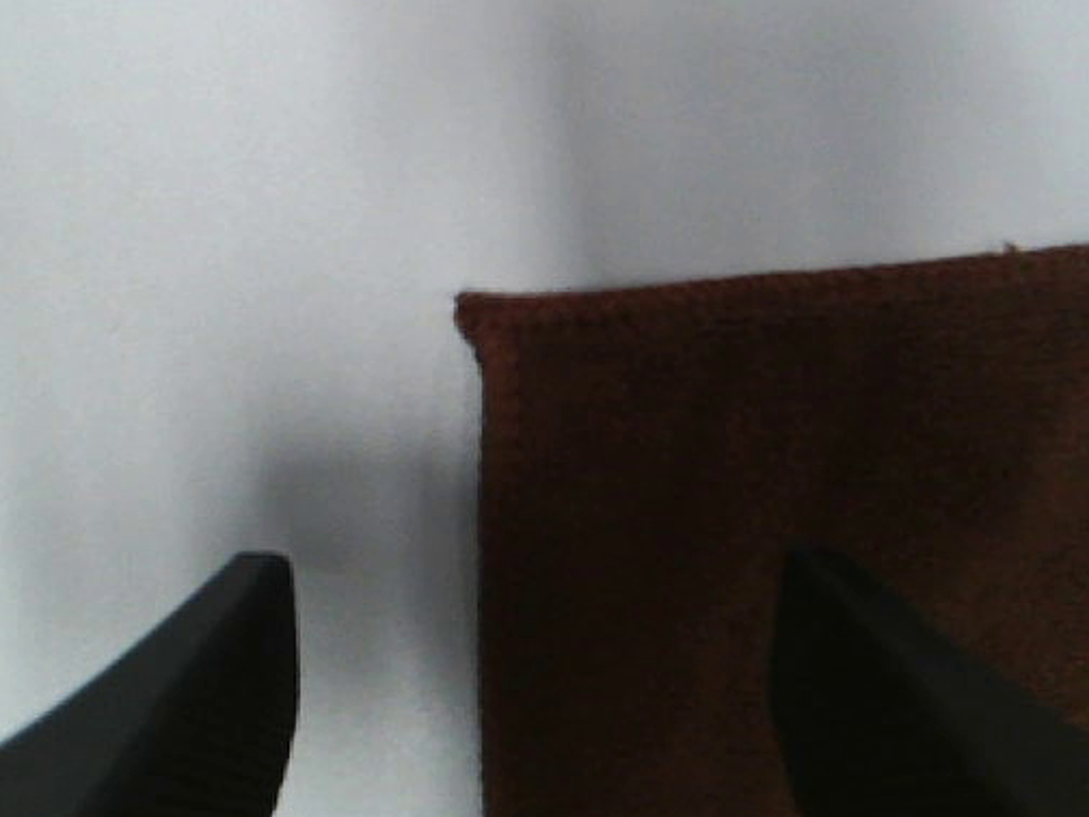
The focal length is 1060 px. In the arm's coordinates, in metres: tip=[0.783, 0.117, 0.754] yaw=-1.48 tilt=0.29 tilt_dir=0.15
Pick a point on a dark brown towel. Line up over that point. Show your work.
Dark brown towel: at (995, 426)
Going straight down, the gripper lands at: (530, 573)
Offset right in the picture ≈ 0.061 m
Offset up in the picture ≈ 0.021 m
Picture right, in the arm's axes = (cos(yaw), sin(yaw)) = (cos(-1.48), sin(-1.48)) = (0.091, -0.996)
Picture up, in the arm's axes = (-sin(yaw), cos(yaw)) = (0.996, 0.091)
Move = offset right × picture right + offset up × picture up = 0.061 × (0.091, -0.996) + 0.021 × (0.996, 0.091) = (0.026, -0.059) m
New position = tip + move = (0.783, 0.117) + (0.026, -0.059) = (0.809, 0.058) m
Length of the move = √(0.026² + (-0.059)²) = 0.064 m
Lined up before moving (within 0.02 m)? 0.064 ≥ 0.02, so no
